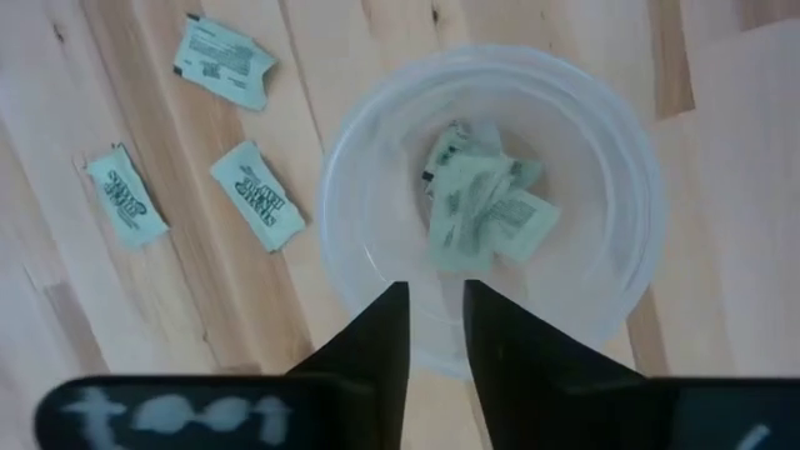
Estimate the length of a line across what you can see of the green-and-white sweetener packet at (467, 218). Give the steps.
Physical size ≈ 5.8 cm
Edge pixels: (461, 269), (475, 157)
Size in pixels = √((475 − 461)² + (269 − 157)²) = 113 px
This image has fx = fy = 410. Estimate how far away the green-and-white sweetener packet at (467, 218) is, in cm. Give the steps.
Distance = focal length × physical size ÷ size in pixels = 410 × 5.8 ÷ 113 = 21.0 cm
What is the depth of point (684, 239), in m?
0.189
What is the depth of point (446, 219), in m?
0.202
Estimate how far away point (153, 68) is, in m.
0.234
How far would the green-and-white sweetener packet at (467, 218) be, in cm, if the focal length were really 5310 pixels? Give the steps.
Distance = focal length × physical size ÷ size in pixels = 5310 × 5.8 ÷ 113 = 272.5 cm
